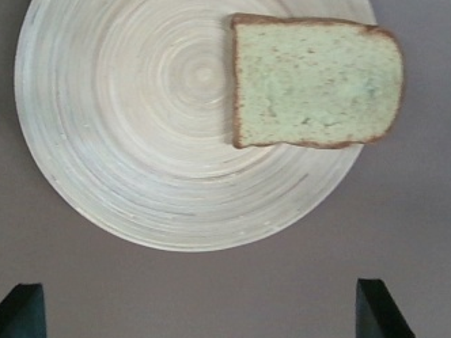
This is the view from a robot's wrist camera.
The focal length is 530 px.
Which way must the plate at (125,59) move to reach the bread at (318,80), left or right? Right.
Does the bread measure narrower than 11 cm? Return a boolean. False
